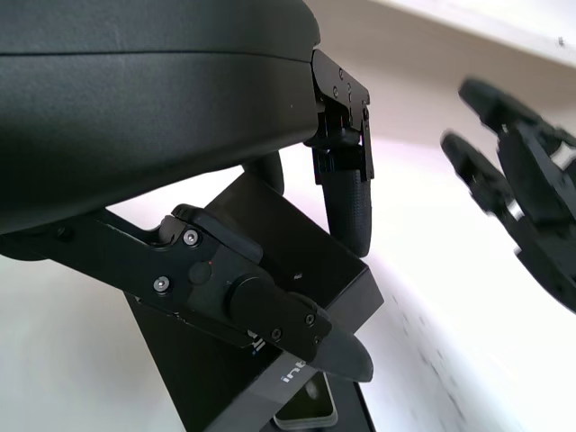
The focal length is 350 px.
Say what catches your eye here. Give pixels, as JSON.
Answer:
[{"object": "lid", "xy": [302, 257]}]

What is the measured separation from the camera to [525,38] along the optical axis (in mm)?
215
